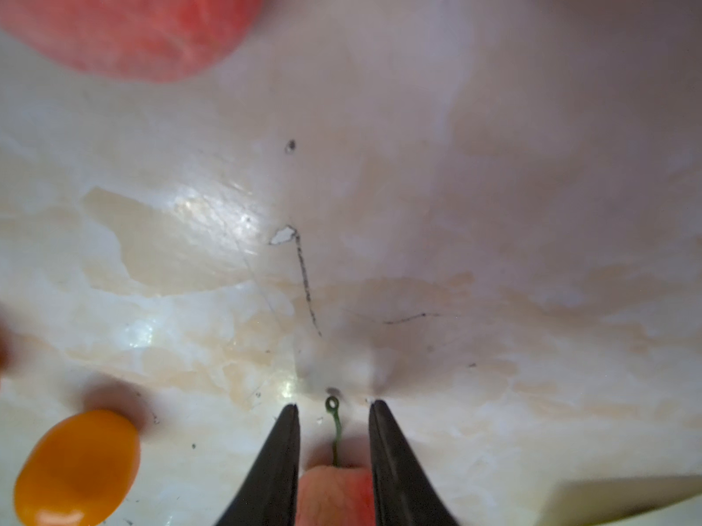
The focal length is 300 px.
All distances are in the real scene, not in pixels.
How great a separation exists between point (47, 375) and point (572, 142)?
6.66 inches

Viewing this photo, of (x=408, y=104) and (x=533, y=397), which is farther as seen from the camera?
(x=533, y=397)

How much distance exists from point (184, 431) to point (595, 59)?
0.526 feet

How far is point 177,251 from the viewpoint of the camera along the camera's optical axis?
3.01 inches

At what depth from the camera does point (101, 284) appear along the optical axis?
0.081 metres

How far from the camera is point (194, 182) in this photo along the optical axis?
68 mm

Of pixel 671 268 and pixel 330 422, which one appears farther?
pixel 330 422

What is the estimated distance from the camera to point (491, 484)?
13.4 centimetres

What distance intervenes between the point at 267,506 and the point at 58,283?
81 mm

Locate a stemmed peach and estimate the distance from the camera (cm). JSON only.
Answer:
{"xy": [334, 496], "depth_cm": 10.5}

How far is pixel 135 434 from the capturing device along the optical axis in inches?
4.12

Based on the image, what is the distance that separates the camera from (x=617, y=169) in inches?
2.75

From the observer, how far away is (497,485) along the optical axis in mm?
135

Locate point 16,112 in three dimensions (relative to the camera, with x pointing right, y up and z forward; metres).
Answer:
(-0.073, 0.031, 0.059)

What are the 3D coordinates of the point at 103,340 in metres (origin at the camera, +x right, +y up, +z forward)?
(-0.079, -0.023, 0.091)

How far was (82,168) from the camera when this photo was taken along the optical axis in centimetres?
6.5

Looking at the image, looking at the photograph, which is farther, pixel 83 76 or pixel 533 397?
pixel 533 397

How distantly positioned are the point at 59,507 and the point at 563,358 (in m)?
0.160
